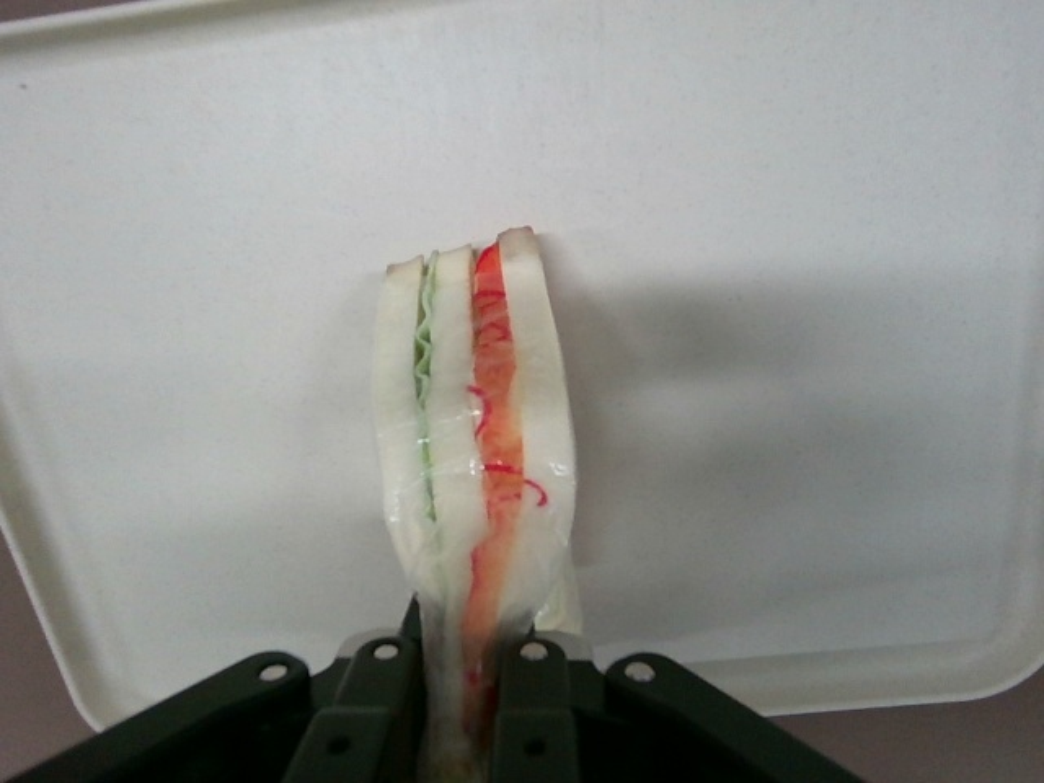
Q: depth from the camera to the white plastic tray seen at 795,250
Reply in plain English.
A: The z-distance from the camera to the white plastic tray seen at 795,250 is 20.2cm.
